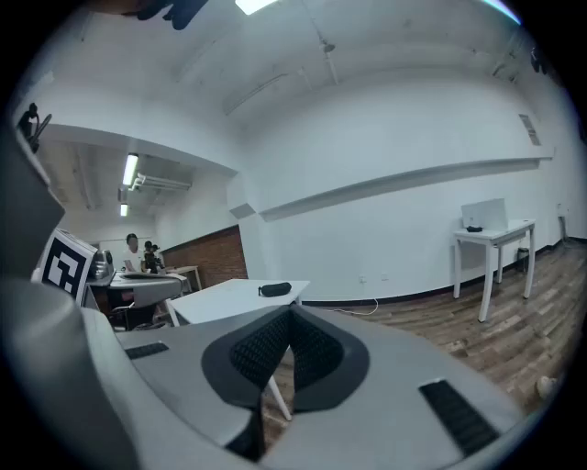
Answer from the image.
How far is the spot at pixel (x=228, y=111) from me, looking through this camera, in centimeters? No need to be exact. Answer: 146
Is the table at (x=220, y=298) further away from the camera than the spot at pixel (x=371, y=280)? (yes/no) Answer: no
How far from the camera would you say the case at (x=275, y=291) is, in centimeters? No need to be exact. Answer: 67
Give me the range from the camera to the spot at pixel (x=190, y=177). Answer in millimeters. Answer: 2489
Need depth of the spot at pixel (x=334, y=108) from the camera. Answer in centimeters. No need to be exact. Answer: 132
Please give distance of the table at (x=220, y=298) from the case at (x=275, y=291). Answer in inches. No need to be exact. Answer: 13
